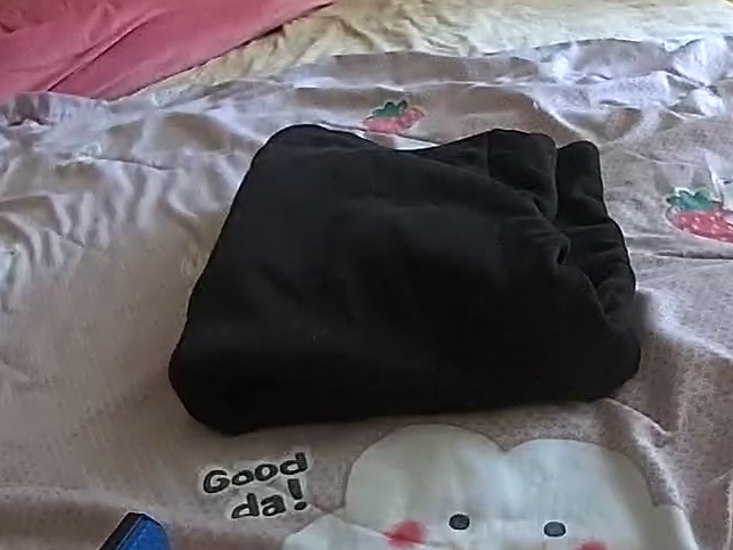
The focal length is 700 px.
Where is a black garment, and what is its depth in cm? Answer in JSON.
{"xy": [467, 275], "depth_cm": 28.1}
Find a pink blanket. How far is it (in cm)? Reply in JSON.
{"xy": [131, 7], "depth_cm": 96.3}
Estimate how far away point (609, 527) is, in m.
0.23
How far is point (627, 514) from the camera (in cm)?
23.9
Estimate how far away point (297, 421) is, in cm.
29.2
